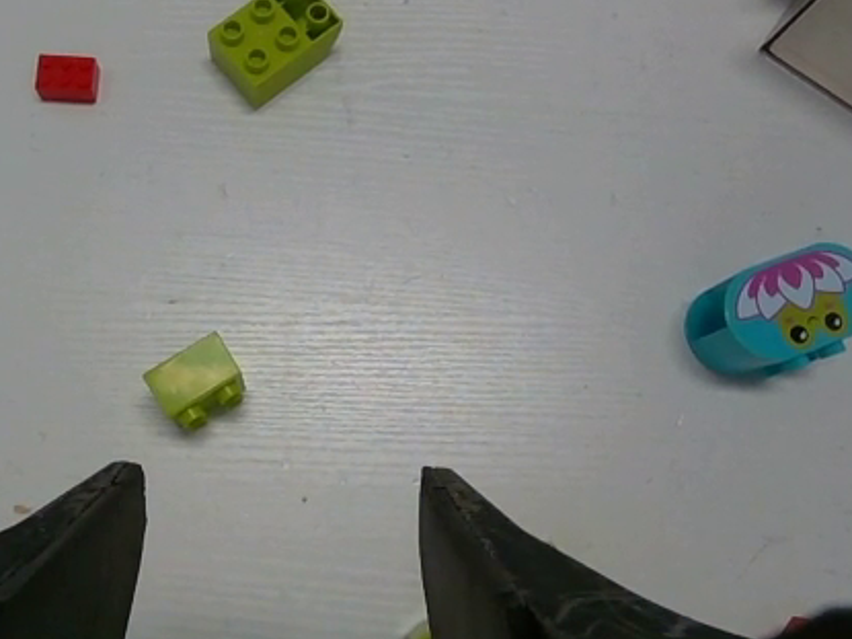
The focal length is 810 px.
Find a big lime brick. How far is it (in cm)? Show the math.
Pixel: (276, 35)
Endpoints: (227, 74), (325, 2)
Size in pixels = sqrt((325 - 227)^2 + (74 - 2)^2) = 122 px
True size ≈ 5.0 cm
Distance = focal length * true size / size in pixels = 810 * 5.0 / 122 = 33.2 cm
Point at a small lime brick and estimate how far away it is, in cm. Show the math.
Pixel: (196, 383)
Endpoints: (160, 407), (234, 363)
Size in pixels = sqrt((234 - 160)^2 + (407 - 363)^2) = 86 px
True size ≈ 3.1 cm
Distance = focal length * true size / size in pixels = 810 * 3.1 / 86 = 29.2 cm
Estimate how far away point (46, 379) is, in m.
0.325
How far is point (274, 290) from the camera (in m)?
0.333
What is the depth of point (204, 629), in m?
0.311
